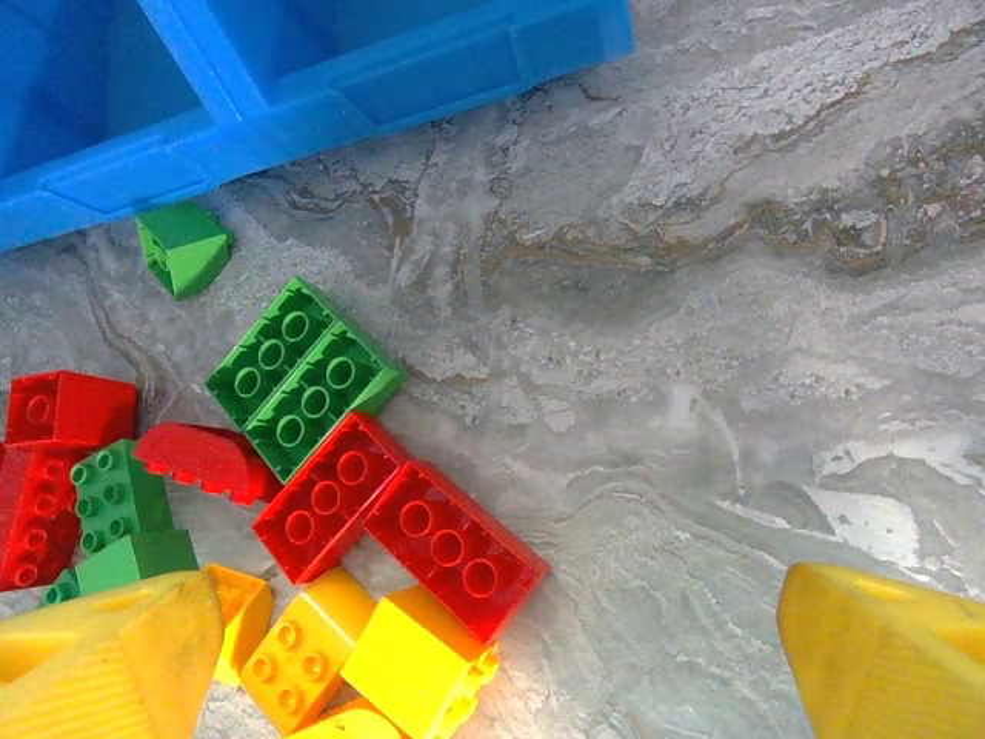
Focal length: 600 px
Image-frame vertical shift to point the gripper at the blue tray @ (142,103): up
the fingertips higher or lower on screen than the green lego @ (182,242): lower
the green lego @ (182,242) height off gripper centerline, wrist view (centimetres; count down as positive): -0.7
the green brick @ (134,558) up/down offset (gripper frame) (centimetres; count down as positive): 10.3
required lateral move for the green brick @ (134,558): left
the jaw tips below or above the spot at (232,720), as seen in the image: above
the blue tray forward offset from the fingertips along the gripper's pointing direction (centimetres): 30.0
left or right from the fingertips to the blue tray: left
